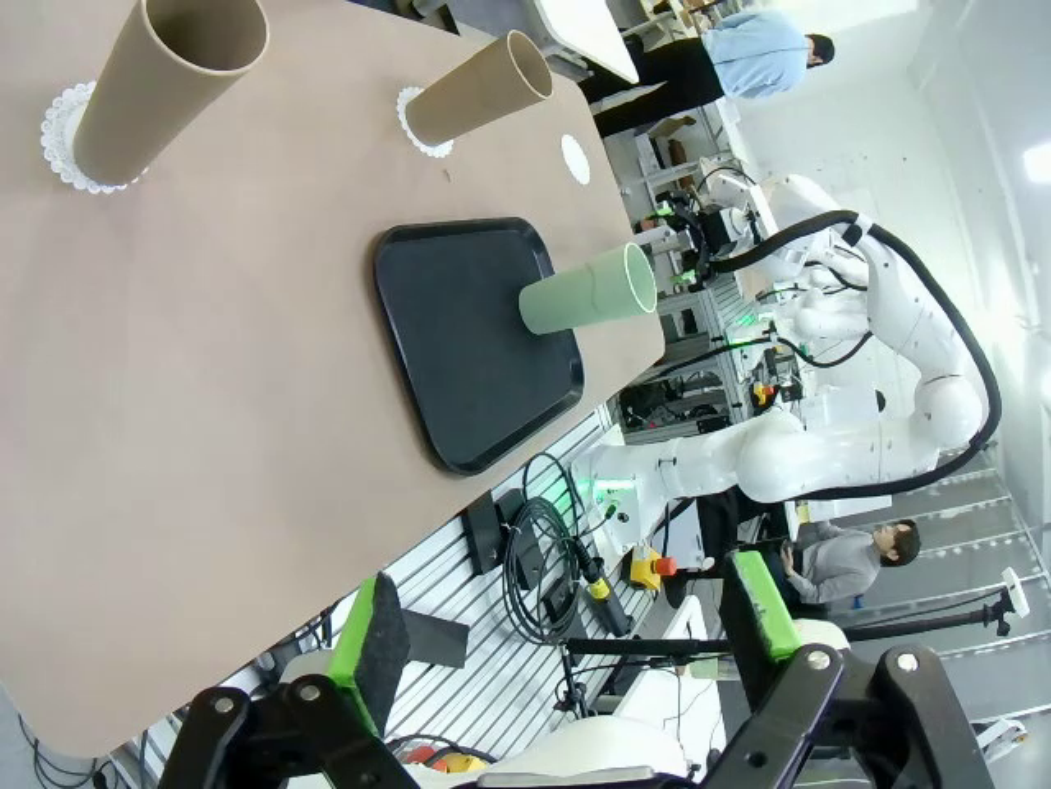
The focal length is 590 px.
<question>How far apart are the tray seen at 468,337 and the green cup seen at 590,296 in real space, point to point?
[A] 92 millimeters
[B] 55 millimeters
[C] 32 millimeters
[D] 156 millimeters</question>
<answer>D</answer>
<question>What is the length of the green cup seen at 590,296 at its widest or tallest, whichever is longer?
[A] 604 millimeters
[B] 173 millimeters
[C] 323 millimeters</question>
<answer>B</answer>
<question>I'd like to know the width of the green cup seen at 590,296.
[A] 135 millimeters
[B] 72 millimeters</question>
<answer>B</answer>
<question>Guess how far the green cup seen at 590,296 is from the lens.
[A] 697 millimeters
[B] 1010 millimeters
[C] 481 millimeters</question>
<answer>A</answer>
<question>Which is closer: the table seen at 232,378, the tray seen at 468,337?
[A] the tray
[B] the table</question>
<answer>B</answer>
